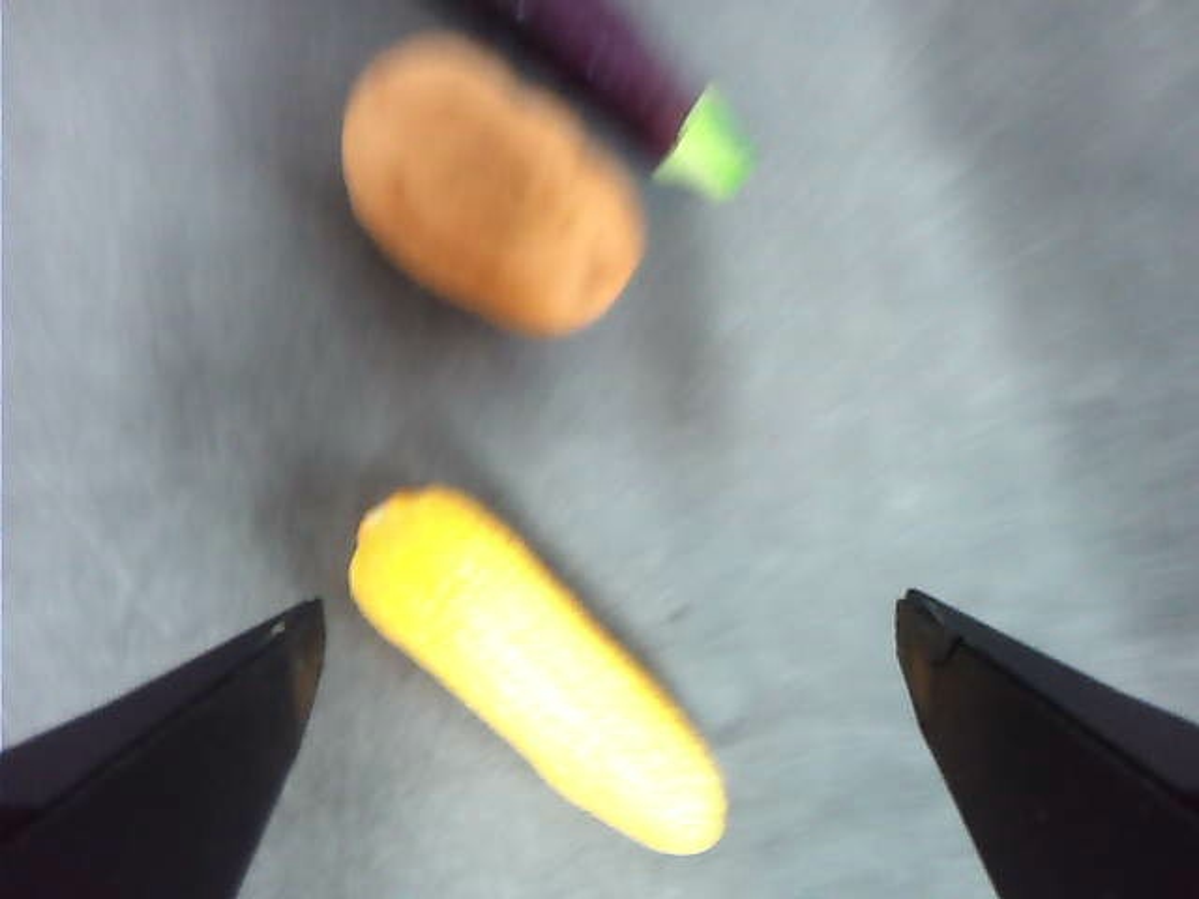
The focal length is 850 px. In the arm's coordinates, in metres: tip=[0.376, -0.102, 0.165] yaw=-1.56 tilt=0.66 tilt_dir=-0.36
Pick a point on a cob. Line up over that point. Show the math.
Cob: at (540, 667)
Where the gripper would land: (508, 642)
Gap right in the image ≈ 0.010 m
Gap up in the image ≈ -0.007 m
Image right, in the arm's axes = (cos(yaw), sin(yaw)) = (cos(-1.56), sin(-1.56)) = (0.011, -1.000)
Image up, in the arm's axes = (-sin(yaw), cos(yaw)) = (1.000, 0.011)
Move = gap right × image right + gap up × image up = 0.010 × (0.011, -1.000) + (-0.007) × (1.000, 0.011) = (-0.007, -0.010) m
Target = tip + move = (0.376, -0.102) + (-0.007, -0.010) = (0.369, -0.112) m
Distance to move = √((-0.007)² + (-0.010)²) = 0.012 m
Lined up already (within 0.02 m)? 0.012 < 0.02, so yes
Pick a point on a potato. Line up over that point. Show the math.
Potato: at (491, 184)
Where the gripper would land: (508, 642)
Gap right in the image ≈ -0.011 m
Gap up in the image ≈ 0.127 m
Image right, in the arm's axes = (cos(yaw), sin(yaw)) = (cos(-1.56), sin(-1.56)) = (0.011, -1.000)
Image up, in the arm's axes = (-sin(yaw), cos(yaw)) = (1.000, 0.011)
Move = gap right × image right + gap up × image up = -0.011 × (0.011, -1.000) + 0.127 × (1.000, 0.011) = (0.127, 0.012) m
Target = tip + move = (0.376, -0.102) + (0.127, 0.012) = (0.503, -0.090) m
Distance to move = √(0.127² + 0.012²) = 0.128 m
Lined up already (within 0.02 m)? 0.128 ≥ 0.02, so no
